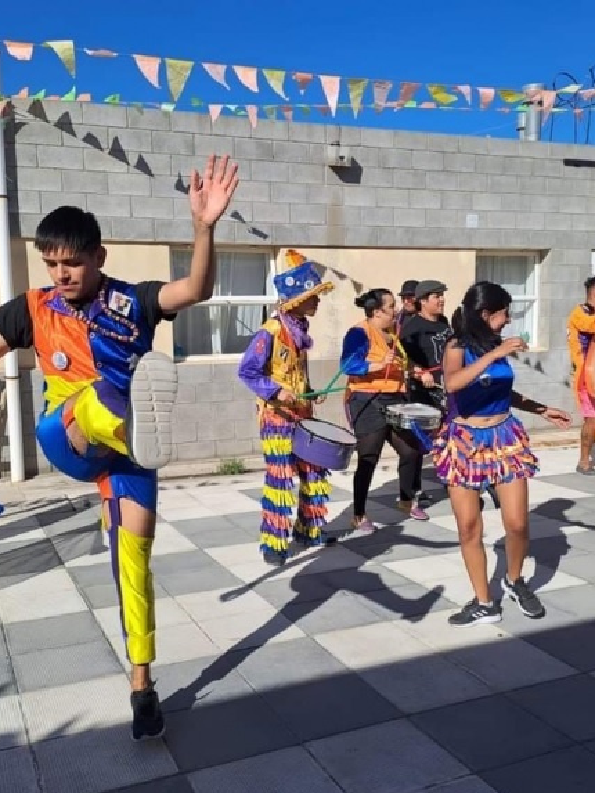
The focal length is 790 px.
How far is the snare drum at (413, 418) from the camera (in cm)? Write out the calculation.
Edge pixels: (385, 415), (442, 417)
Physical size ≈ 38.2 cm
Size in the image = sqrt((442 - 385)^2 + (417 - 415)^2) = 57 px
Distance = focal length * physical size / size in the image = 790 * 38.2 / 57 = 529.4 cm
